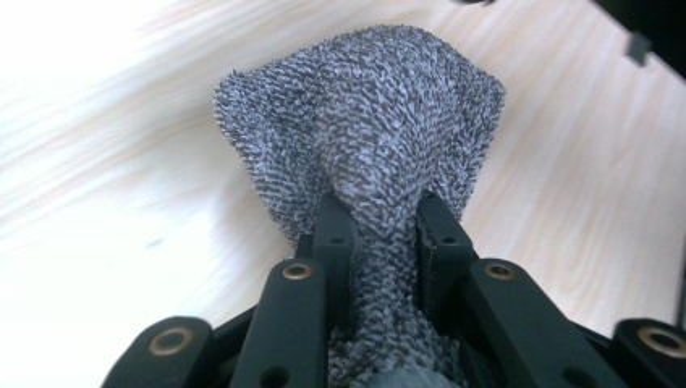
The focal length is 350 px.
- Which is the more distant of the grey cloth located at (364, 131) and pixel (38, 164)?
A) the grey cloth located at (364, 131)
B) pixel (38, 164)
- B)
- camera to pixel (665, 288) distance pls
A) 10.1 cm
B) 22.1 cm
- B)
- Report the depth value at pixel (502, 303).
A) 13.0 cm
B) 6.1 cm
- B)
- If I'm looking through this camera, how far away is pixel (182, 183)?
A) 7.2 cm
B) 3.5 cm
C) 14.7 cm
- C)
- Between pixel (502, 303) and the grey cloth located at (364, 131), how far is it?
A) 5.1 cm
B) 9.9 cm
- A)
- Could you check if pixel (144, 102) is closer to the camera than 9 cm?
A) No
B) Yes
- A)
